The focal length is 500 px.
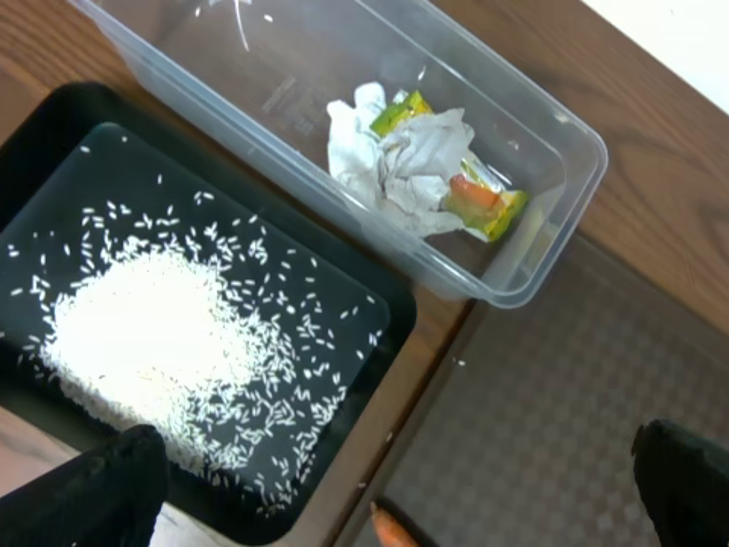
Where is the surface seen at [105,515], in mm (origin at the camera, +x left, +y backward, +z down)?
(41, -80, 38)

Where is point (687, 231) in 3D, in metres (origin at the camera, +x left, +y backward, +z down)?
(-0.283, -0.413, -0.037)

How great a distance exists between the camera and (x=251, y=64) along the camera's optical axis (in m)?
0.375

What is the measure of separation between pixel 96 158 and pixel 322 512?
28.7 centimetres

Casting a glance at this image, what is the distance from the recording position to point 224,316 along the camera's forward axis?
1.128 feet

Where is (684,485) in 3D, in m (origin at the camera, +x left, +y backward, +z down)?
(-0.053, -0.077, 0.035)

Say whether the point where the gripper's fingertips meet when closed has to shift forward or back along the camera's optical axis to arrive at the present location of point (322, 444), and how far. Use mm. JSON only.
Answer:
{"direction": "forward", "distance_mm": 246}

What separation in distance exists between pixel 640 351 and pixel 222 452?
12.90 inches

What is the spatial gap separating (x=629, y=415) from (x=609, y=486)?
5.7 centimetres

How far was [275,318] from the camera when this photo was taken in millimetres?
349

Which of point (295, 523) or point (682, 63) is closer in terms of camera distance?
point (295, 523)

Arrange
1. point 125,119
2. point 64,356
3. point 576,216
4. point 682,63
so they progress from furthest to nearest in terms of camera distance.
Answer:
point 682,63 > point 125,119 > point 64,356 > point 576,216

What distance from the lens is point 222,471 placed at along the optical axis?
1.081 ft

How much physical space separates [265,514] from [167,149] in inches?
10.06

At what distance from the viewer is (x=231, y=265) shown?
350 millimetres

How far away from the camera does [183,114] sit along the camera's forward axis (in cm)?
35.3

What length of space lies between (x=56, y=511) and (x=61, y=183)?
0.332 metres

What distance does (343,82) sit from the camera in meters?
0.382

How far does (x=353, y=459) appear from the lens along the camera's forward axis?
0.345 m

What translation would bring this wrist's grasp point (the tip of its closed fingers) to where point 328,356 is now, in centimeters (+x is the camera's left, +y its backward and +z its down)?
(3.0, -25.5, 2.4)

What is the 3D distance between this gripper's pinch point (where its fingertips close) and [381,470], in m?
0.269

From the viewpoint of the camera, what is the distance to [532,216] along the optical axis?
349 mm

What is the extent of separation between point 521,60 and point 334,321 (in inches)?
10.81

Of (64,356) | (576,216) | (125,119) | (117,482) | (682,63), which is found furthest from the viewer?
(682,63)

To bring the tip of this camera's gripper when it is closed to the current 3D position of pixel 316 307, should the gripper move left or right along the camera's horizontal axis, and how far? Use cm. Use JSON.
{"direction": "left", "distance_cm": 3.9}

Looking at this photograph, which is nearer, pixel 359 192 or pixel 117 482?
pixel 117 482

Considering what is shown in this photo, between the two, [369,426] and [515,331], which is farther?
[515,331]
